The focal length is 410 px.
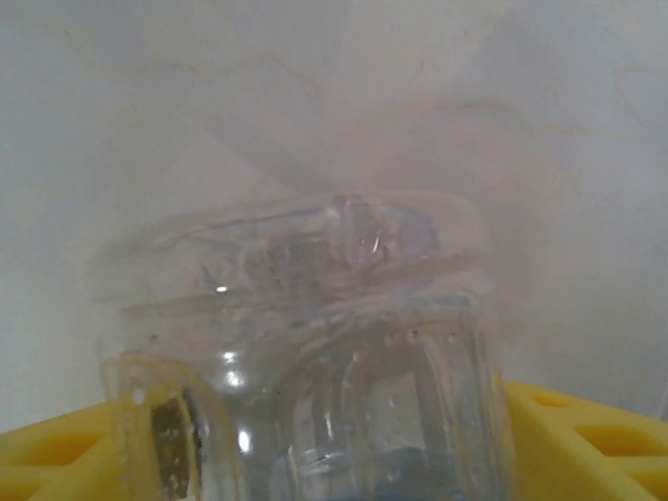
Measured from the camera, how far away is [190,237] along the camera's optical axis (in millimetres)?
102

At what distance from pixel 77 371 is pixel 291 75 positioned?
9.1 cm

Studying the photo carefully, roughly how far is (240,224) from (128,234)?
2.8 cm

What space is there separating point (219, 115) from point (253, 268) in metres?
0.041

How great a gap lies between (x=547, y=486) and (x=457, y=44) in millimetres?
106

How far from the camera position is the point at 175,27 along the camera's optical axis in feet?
0.346

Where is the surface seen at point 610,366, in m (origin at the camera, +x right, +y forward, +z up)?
(0.075, 0.111, -0.032)

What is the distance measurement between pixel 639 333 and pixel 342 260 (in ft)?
0.279

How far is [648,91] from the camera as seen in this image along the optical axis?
0.116 meters

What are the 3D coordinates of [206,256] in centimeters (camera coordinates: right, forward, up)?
(-3.1, 10.0, -0.2)

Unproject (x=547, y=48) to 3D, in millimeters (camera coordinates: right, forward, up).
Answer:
(60, 114, 57)

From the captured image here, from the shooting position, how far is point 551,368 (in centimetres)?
10.9

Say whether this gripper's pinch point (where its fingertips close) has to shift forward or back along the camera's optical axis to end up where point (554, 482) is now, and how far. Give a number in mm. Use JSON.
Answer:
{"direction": "back", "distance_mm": 28}

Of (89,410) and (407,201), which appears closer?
(89,410)

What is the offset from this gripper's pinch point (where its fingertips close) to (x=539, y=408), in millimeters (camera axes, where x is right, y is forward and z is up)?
(36, -19, 6)

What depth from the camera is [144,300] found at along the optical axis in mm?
99

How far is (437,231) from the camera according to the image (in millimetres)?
108

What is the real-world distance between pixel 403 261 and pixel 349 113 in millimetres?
41

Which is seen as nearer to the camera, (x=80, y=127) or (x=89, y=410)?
(x=89, y=410)

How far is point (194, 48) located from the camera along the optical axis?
0.346ft

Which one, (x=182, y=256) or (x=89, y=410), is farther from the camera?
(x=182, y=256)

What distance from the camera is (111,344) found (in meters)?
0.099

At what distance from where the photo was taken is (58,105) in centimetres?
10.2

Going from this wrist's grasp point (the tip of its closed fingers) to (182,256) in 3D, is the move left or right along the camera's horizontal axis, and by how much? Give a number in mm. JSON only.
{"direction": "left", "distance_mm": 39}

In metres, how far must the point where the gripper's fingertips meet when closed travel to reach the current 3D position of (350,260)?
0.034
